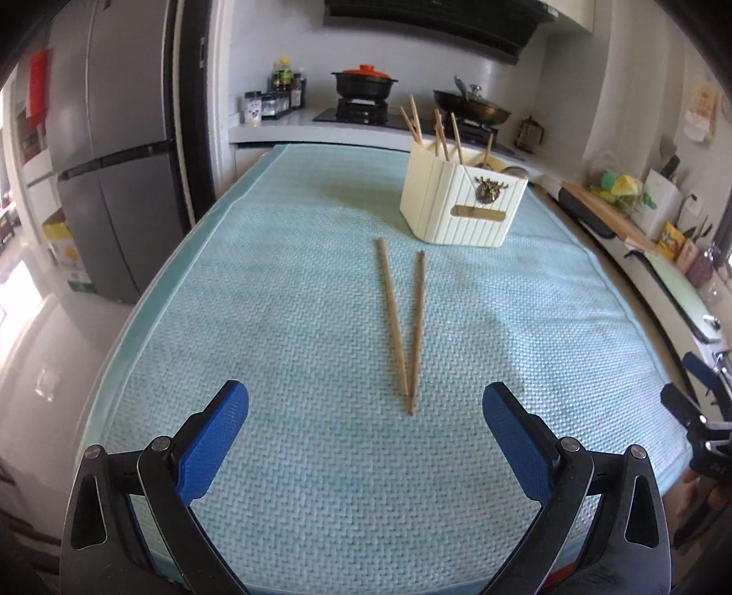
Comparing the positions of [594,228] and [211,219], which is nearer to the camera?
[211,219]

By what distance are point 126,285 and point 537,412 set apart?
5.248 feet

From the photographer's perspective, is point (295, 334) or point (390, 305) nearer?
point (295, 334)

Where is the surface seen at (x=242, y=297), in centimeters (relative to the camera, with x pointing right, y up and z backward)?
(-12.9, 0.6, -28.3)

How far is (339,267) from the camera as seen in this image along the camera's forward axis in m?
0.34

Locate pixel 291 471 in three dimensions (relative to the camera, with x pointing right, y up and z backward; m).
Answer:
(-0.050, -0.117, -0.168)

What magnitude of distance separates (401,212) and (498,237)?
0.539ft

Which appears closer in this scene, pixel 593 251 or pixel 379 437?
pixel 379 437

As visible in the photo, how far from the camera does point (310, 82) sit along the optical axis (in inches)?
39.54

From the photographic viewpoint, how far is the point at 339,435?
194 millimetres

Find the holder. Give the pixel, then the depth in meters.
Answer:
(457,210), 0.360 meters

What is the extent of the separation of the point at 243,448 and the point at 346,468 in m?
0.08

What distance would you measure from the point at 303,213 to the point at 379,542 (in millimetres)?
425

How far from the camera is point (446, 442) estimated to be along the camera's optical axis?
19.5cm

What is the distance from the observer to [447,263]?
0.37 meters

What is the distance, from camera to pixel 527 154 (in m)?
0.99

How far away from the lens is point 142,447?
0.15m

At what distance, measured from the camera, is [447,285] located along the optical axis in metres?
0.34
